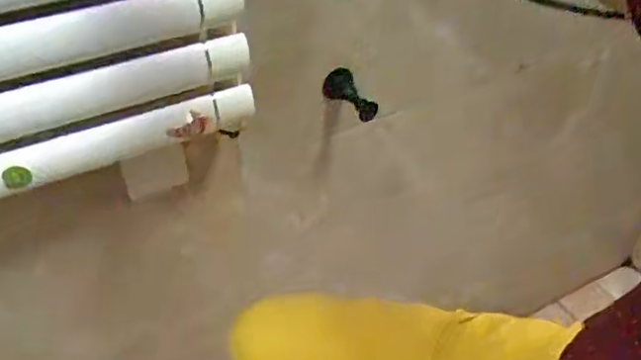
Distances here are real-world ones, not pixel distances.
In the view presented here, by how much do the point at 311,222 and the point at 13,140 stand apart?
0.572 m

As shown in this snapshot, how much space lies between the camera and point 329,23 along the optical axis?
757mm

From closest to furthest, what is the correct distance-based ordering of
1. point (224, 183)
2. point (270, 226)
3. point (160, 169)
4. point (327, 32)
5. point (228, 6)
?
point (228, 6)
point (327, 32)
point (160, 169)
point (224, 183)
point (270, 226)

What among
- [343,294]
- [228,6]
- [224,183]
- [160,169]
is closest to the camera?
[228,6]

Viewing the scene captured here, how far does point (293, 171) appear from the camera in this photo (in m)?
0.995

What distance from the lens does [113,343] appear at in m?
1.067

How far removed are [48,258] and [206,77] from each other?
0.441 meters

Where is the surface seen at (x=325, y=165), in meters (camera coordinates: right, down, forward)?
(0.009, -0.024, 1.014)

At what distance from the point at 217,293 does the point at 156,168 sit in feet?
1.113

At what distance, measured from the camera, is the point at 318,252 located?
1140 millimetres

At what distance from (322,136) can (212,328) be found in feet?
1.448

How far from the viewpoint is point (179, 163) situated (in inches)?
33.74

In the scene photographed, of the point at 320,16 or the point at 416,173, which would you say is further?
the point at 416,173

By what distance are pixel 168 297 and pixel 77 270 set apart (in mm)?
168

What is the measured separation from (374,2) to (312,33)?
0.327 feet

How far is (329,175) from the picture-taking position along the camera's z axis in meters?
1.036

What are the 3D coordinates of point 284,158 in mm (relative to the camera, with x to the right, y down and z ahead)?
(-57, -34, 965)

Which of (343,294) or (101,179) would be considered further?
(343,294)

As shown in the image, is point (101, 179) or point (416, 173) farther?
point (416, 173)

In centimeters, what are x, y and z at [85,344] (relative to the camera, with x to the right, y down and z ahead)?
(-40.2, 28.2, 104.5)

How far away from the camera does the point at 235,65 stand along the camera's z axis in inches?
27.41

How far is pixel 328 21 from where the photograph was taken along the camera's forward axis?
75.2 cm

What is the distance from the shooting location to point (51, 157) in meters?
0.632
